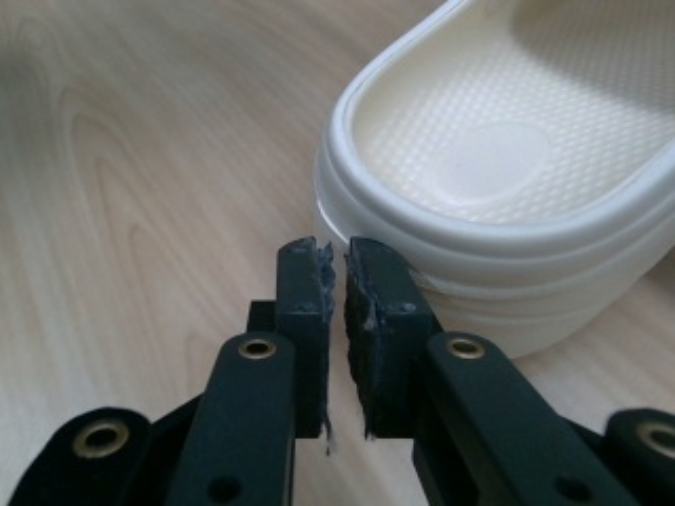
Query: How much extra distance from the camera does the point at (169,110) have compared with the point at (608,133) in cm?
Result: It's 9.1 cm farther away.
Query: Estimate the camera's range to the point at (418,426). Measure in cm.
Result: That's 7.8 cm.
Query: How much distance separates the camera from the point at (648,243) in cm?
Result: Its depth is about 10.2 cm.
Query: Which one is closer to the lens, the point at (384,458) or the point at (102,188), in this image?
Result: That's the point at (384,458).
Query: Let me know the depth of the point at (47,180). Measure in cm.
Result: Somewhere near 20.3 cm.
